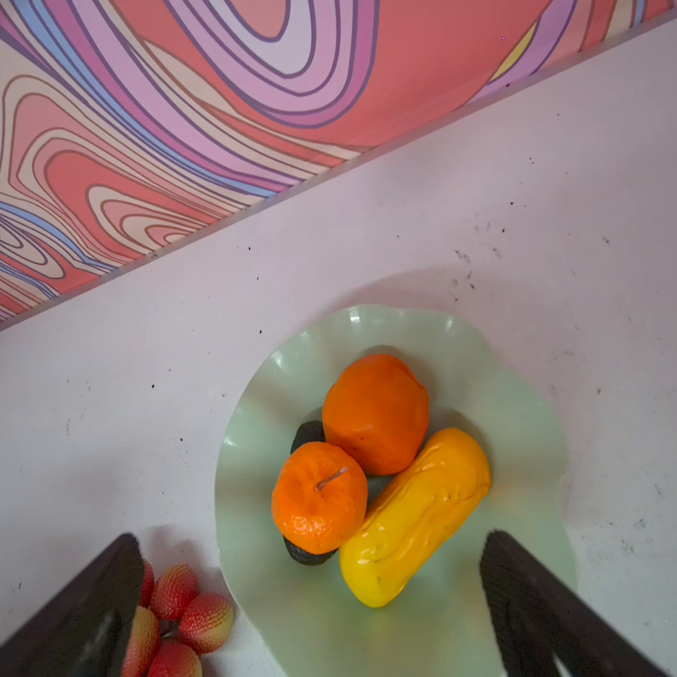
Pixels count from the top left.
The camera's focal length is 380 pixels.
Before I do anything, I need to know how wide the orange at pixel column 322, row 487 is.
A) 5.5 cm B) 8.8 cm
A) 5.5 cm
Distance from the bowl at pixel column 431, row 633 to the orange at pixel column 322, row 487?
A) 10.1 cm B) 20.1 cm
A) 10.1 cm
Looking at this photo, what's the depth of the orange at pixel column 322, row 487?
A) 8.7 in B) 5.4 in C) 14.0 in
A) 8.7 in
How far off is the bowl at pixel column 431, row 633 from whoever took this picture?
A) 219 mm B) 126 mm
A) 219 mm
